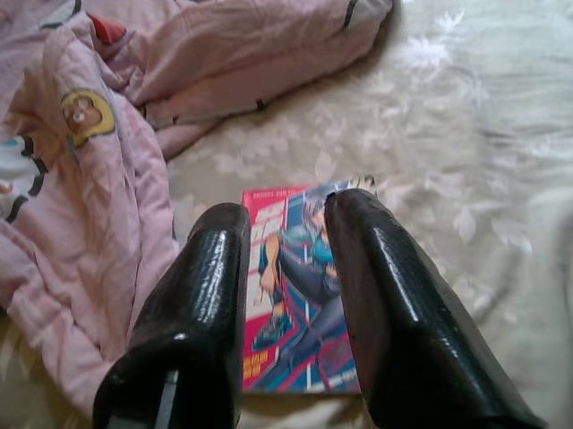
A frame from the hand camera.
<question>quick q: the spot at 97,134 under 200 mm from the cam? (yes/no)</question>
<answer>No</answer>
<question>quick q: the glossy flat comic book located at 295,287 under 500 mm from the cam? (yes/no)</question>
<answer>Yes</answer>
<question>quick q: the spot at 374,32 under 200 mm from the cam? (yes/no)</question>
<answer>No</answer>
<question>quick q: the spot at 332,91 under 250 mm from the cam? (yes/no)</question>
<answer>No</answer>
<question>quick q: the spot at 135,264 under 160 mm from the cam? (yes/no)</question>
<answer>No</answer>
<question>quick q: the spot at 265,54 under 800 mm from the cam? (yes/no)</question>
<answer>Yes</answer>
